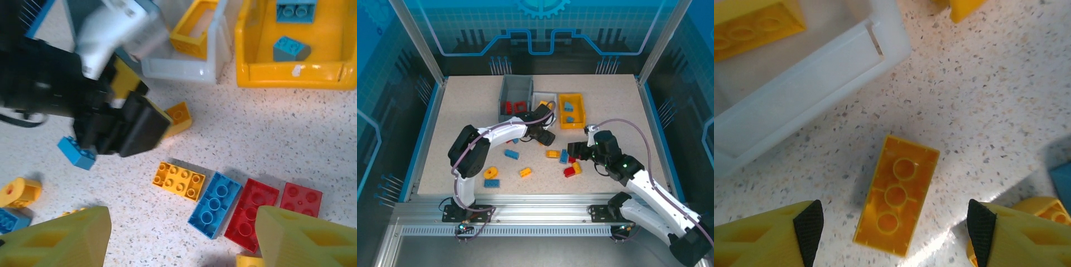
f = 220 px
- Estimate how far from the lens the smooth white bin at (798, 105) is. Roughly is fine. Spell it out.
- Ten centimetres.
- How far is the smooth white bin at (798, 105) from the tool's pointing line, up or down, in the wrist camera image? Roughly is fine. Spell it out.
- Up four centimetres.
- Could you estimate how far the overturned yellow brick at (897, 194) is from the camera? Roughly is fine. Spell it out.
- Twelve centimetres.
- Does the hand's line of travel pass the overturned yellow brick at (897, 194) at a distance of 3 centimetres or less? (Y/N)
- Y.
